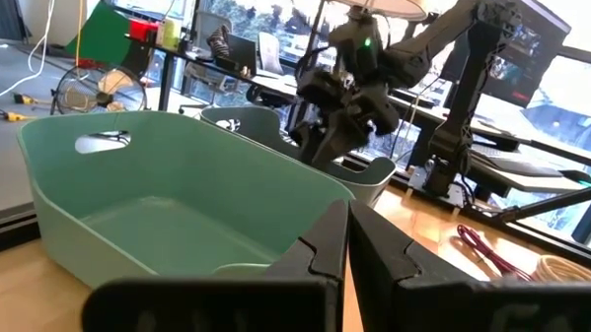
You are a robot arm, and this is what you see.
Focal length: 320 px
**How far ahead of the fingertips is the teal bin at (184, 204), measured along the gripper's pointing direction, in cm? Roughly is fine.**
29 cm.

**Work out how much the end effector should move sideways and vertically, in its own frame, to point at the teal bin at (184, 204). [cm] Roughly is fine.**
19 cm to the left / 15 cm down.

